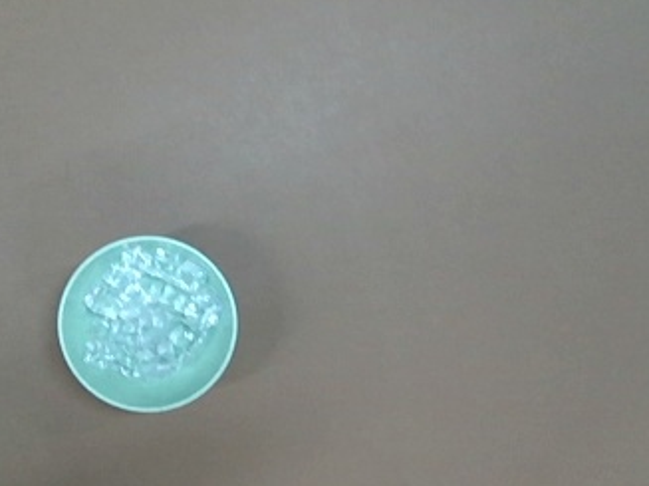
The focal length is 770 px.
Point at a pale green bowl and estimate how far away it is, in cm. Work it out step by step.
Location: (169, 391)
Endpoints: (58, 324), (237, 324)
Size in the image = 237 - 58 = 179 px
Physical size ≈ 13.5 cm
Depth = focal length * physical size / size in the image = 770 * 13.5 / 179 = 58.1 cm
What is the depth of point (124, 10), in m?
0.61
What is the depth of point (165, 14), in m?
0.61
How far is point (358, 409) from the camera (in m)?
0.66
